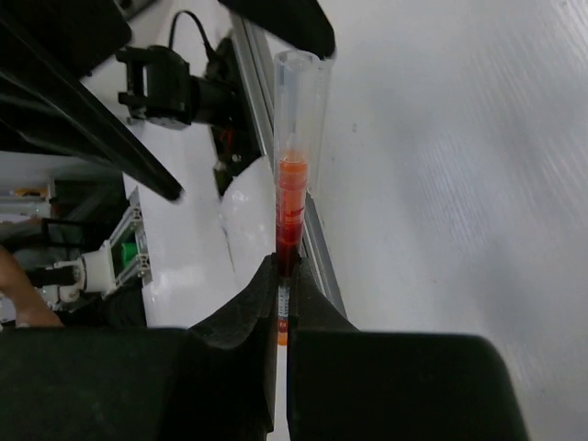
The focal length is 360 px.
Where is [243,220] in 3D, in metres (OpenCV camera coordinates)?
(-0.081, 0.004, 0.505)

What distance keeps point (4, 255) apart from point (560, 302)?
1107 millimetres

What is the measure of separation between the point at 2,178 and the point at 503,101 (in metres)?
3.102

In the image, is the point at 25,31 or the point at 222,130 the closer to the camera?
the point at 25,31

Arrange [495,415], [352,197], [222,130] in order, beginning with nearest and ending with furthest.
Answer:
1. [495,415]
2. [352,197]
3. [222,130]

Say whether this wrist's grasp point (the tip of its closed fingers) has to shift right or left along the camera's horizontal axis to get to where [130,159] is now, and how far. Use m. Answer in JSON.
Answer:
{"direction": "left", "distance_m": 0.043}

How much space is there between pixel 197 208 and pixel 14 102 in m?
0.504

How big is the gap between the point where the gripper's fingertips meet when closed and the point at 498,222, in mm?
182

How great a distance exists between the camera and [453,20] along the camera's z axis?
0.276 meters

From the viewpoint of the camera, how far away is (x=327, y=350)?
0.032 meters

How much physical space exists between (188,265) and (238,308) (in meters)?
0.606

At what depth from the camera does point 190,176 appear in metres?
0.642

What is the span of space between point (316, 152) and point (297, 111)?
29.2 cm

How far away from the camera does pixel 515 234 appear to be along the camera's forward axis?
0.815ft

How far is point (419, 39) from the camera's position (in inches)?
11.76

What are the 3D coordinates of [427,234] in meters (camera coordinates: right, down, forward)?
(0.104, 0.014, 0.299)

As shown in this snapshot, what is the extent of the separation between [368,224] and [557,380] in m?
0.183

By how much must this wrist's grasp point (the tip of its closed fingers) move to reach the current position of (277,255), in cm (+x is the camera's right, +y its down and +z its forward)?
(-0.3, -0.5, -1.2)

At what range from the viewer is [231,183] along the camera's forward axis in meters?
0.520

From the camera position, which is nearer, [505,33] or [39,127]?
[39,127]

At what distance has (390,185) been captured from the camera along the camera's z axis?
32.5cm

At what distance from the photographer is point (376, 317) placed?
0.344 metres

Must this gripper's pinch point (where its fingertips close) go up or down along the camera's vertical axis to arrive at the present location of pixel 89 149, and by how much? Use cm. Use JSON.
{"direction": "up", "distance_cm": 4.3}

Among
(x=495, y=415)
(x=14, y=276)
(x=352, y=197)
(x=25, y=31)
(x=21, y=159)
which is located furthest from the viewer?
(x=21, y=159)

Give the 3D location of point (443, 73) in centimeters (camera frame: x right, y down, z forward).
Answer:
(11.2, -11.4, 28.4)

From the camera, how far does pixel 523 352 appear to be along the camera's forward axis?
24.7cm

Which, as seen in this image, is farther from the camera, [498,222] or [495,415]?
[498,222]
